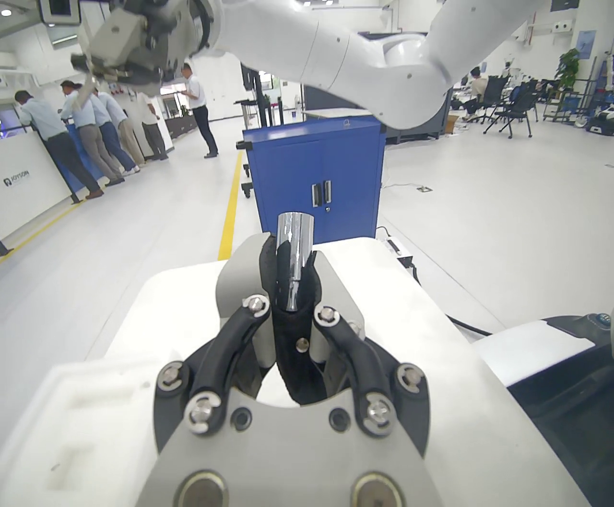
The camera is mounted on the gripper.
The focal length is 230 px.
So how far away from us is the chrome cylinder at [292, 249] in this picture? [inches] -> 4.4 inches
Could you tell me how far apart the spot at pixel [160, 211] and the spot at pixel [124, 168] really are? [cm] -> 244.1 centimeters
